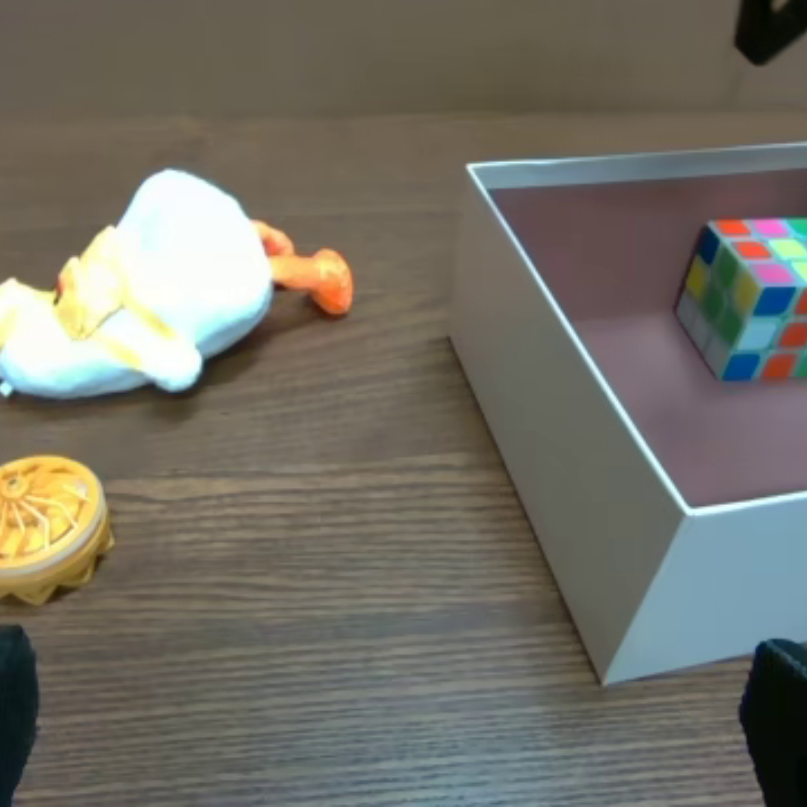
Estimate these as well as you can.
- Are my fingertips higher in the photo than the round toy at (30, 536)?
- No.
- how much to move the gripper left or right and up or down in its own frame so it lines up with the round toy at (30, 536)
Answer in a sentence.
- To line the gripper up with the round toy at (30, 536) in its own frame, it should move 12.3 centimeters to the left and 7.5 centimeters down.
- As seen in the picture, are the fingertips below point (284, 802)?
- No.
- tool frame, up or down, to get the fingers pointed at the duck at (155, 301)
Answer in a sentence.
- For pointing at the duck at (155, 301), the required vertical shift in gripper coordinates is down.
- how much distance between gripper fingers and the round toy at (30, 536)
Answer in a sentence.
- The round toy at (30, 536) is located 19.3 centimeters from the end effector's fingertips.
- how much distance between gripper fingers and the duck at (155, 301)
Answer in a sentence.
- The duck at (155, 301) is located 24.2 centimeters from the end effector's fingertips.
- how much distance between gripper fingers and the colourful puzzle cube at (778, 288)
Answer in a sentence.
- The colourful puzzle cube at (778, 288) is located 29.0 centimeters from the end effector's fingertips.
